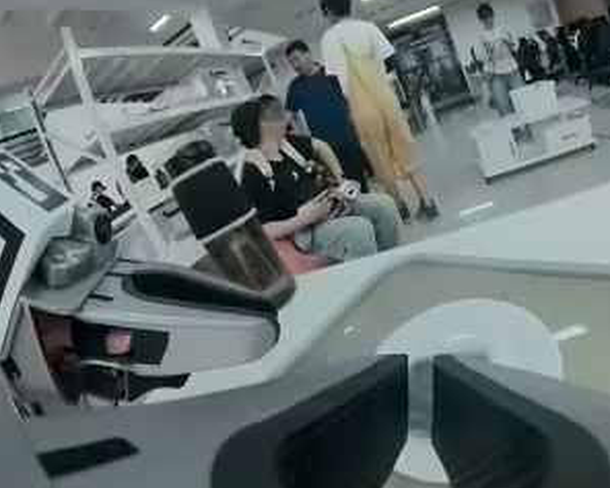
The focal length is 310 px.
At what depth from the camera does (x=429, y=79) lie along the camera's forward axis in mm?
4458

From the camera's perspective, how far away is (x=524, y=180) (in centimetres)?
191.1

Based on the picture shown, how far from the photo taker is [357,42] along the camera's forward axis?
165.6 cm

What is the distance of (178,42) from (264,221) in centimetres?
566.5

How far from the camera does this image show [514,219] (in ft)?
1.11

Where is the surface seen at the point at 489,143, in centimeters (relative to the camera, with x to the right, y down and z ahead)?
(137.2, -77.4, 200.1)

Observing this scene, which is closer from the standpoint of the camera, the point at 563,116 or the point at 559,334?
the point at 559,334

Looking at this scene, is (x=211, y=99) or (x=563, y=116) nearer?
(x=563, y=116)

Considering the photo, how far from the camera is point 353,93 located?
177.3 centimetres

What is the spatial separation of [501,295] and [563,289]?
0.192ft

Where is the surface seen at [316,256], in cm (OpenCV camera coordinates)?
(5.3, 6.1, 157.9)

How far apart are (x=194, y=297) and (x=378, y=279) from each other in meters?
0.23

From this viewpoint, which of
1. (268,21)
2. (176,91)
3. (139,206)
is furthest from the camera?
(268,21)

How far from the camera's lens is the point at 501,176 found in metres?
2.17

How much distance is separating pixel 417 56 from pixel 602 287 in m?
5.46

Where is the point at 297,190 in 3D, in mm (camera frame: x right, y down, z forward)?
(-41, -262, 1578)

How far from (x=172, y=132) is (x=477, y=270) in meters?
2.62

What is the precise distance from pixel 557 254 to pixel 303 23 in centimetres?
578.0

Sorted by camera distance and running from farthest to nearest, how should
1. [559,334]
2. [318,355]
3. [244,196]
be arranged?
[244,196], [318,355], [559,334]

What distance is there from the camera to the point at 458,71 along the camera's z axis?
165.82 inches

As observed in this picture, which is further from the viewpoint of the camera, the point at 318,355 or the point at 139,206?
the point at 139,206

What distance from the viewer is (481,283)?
0.917ft

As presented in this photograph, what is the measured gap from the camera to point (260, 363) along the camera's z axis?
0.39 m
